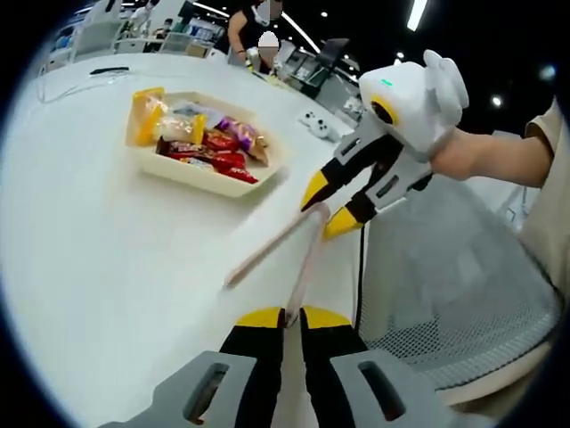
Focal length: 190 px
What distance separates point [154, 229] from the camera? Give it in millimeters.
111 millimeters

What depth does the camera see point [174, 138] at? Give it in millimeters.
151 millimeters

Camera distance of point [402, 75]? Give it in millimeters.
82 millimeters

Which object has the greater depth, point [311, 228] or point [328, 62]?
Point [328, 62]

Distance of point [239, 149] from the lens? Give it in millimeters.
210 millimeters

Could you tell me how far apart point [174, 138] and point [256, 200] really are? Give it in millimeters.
108 millimeters

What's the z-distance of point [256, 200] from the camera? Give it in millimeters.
191 millimeters

